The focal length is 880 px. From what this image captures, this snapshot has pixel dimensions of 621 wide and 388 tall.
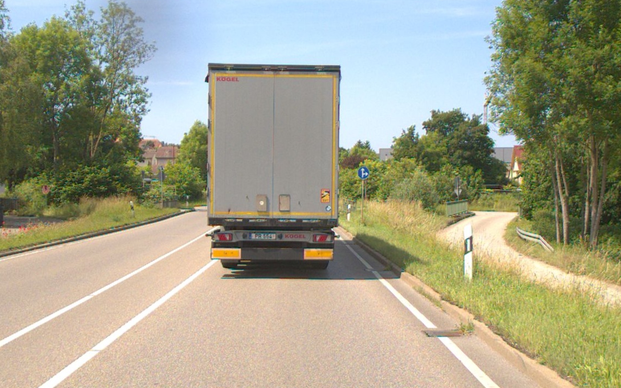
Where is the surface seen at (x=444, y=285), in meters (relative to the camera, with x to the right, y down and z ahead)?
(2.09, 1.36, 13.82)

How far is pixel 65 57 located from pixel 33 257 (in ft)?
141

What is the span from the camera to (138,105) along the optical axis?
248ft

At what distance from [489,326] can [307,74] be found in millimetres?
7704

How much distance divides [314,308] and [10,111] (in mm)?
41425

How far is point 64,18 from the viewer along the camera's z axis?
233 ft

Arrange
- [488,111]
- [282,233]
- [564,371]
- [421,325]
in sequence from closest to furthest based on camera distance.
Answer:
1. [564,371]
2. [421,325]
3. [282,233]
4. [488,111]

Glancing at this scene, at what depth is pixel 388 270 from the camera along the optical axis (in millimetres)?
19484

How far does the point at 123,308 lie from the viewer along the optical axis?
12618 mm

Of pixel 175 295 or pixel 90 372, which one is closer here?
pixel 90 372

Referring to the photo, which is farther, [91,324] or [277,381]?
[91,324]

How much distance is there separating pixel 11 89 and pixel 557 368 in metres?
50.0

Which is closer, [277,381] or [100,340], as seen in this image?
[277,381]

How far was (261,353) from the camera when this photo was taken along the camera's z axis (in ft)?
29.5

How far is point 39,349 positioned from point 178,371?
6.03ft

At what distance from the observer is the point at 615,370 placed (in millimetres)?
6708

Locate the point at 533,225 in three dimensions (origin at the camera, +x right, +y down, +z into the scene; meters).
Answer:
(11.92, 1.60, 47.39)

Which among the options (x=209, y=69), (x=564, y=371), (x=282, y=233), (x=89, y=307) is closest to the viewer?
(x=564, y=371)

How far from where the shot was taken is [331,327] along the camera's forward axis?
1077 centimetres

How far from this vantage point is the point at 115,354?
29.0 feet

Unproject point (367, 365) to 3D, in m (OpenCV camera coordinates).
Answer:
(0.54, 1.54, 8.34)

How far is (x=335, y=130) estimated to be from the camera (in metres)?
16.6

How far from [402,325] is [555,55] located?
24.3 m
